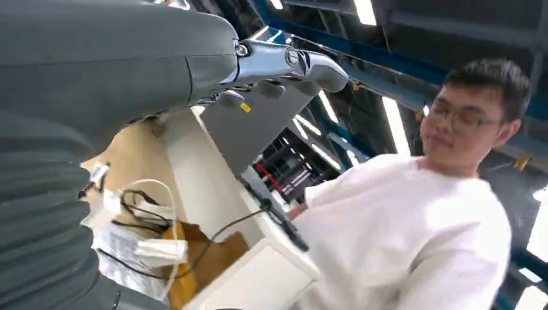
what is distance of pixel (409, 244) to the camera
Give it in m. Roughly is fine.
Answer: 0.54 metres
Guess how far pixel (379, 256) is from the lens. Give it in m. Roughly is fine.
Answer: 0.56 metres
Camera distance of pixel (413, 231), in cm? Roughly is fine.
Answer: 55 centimetres
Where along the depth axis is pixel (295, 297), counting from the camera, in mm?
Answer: 579 millimetres
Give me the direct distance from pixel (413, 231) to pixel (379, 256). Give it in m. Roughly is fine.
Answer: 0.09 metres
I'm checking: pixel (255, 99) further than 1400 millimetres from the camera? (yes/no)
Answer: no
